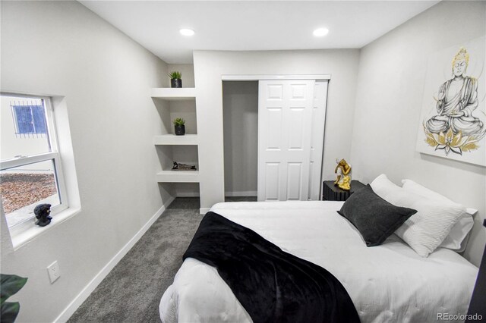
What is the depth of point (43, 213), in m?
1.44
